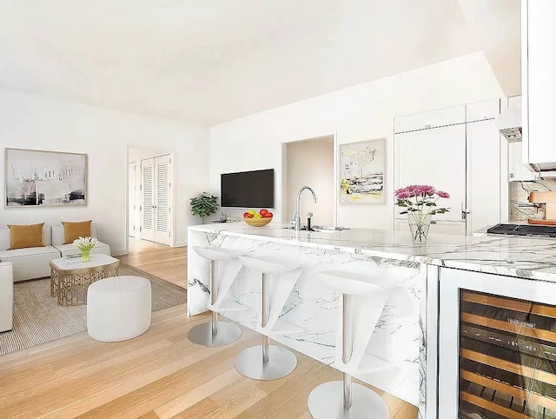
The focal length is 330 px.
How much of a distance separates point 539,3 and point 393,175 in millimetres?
3237

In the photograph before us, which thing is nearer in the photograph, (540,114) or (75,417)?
(540,114)

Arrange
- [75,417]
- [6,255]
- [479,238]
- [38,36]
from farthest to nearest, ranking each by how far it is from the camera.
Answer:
[6,255], [38,36], [479,238], [75,417]

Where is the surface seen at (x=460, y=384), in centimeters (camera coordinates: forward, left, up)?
(132, -74, -71)

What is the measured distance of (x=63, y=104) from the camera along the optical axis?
18.4 feet

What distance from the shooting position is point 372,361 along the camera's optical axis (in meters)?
1.92

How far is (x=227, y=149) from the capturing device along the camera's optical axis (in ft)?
23.8

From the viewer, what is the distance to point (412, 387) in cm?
182

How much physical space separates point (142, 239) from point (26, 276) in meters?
4.05

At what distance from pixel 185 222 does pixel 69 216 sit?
7.50ft

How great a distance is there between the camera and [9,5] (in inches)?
114

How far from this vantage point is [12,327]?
9.33ft

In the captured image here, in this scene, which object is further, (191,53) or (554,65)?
(191,53)

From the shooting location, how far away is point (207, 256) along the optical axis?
2498 mm

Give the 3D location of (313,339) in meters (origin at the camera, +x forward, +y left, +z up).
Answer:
(2.33, -0.25, -0.92)

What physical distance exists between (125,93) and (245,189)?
107 inches

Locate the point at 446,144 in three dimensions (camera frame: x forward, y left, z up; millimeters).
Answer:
(3902, -2001, 770)

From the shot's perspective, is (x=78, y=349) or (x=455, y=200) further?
(x=455, y=200)

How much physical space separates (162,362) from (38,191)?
464 centimetres

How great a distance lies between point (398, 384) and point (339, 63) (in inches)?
140

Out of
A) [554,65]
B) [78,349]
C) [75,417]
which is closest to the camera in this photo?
[554,65]

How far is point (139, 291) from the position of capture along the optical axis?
271 centimetres

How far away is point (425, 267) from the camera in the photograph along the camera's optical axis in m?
1.41
